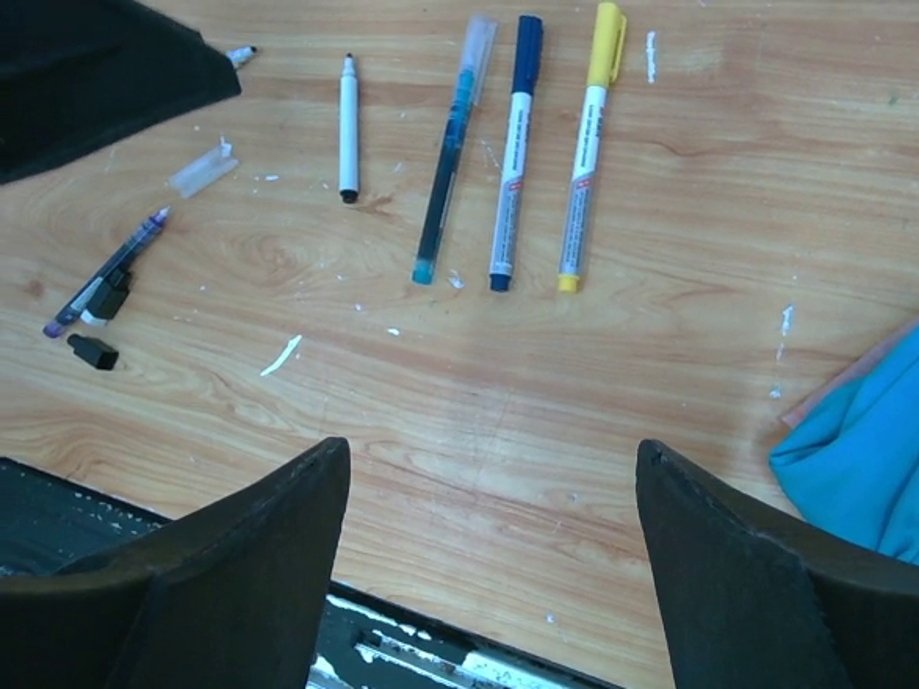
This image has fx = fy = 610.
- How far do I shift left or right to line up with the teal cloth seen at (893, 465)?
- right 0.152m
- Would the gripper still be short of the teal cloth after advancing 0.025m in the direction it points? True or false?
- true
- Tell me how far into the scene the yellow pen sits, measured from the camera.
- about 0.290m
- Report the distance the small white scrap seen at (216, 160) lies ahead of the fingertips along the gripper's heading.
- about 0.250m
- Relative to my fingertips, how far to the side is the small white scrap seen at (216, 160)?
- left 0.162m
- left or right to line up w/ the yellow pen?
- right
